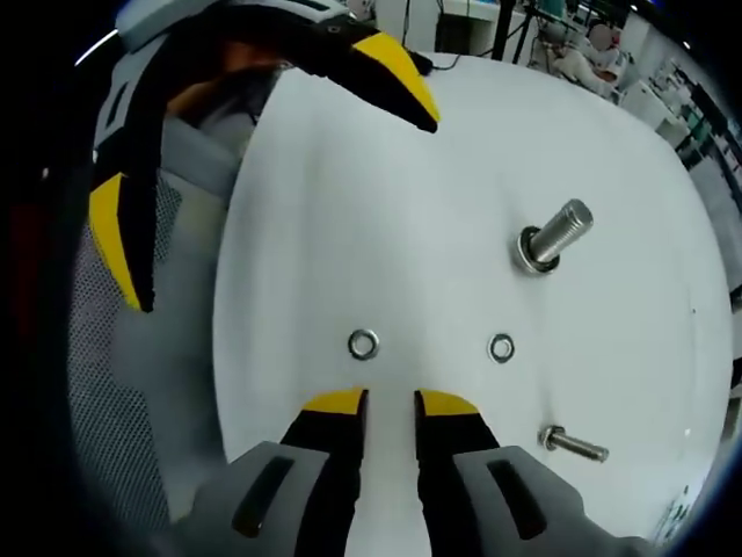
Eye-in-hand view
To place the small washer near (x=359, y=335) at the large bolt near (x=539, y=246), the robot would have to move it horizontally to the right in the image.
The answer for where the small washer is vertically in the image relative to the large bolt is down.
